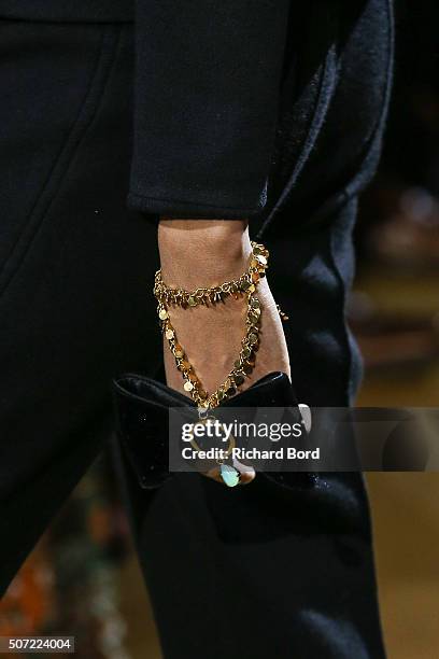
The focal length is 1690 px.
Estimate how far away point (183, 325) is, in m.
1.055
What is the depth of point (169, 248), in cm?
103.9
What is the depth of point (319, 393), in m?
1.251
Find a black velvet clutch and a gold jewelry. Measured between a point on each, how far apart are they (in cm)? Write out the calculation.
Black velvet clutch: pixel (154, 418), depth: about 106.7 cm
Gold jewelry: pixel (214, 298), depth: about 103.6 cm
Difference across the image: about 8.4 cm
Depth difference = 106.7 - 103.6 = 3.1 cm
Straight-line distance = sqrt(difference across the image^2 + depth difference^2) = sqrt(8.4^2 + 3.1^2) = 9.0 cm
